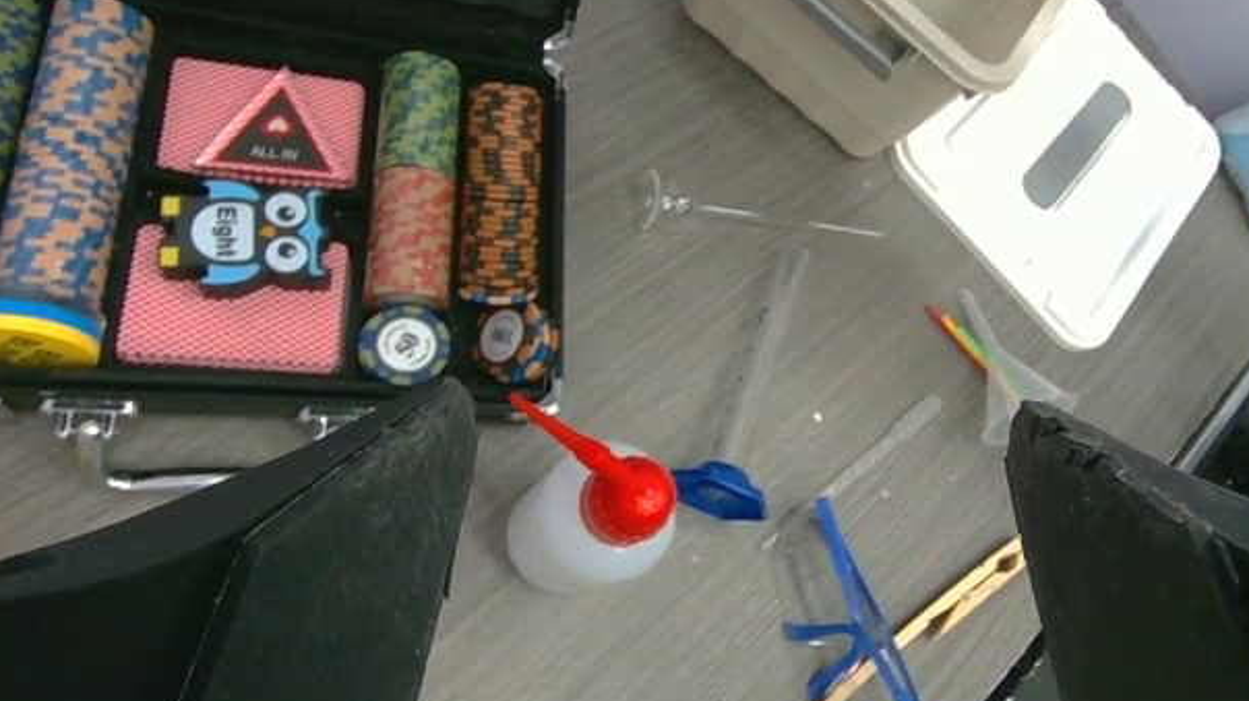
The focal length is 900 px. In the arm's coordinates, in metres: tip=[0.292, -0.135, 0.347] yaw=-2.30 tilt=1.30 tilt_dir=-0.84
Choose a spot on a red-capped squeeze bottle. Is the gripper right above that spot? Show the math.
Red-capped squeeze bottle: pixel (592, 520)
Where the gripper would land: (498, 591)
Error right in the image ≈ 0.019 m
Error up in the image ≈ 0.017 m
Image right, in the arm's axes = (cos(yaw), sin(yaw)) = (cos(-2.30), sin(-2.30)) = (-0.666, -0.746)
Image up, in the arm's axes = (-sin(yaw), cos(yaw)) = (0.746, -0.666)
Move = error right × image right + error up × image up = 0.019 × (-0.666, -0.746) + 0.017 × (0.746, -0.666) = (0.000, -0.025) m
Goal = tip + move = (0.292, -0.135) + (0.000, -0.025) = (0.292, -0.160) m
Length of the move = √(0.000² + (-0.025)²) = 0.025 m
Lined up (within 0.02 m)? 0.025 ≥ 0.02, so no
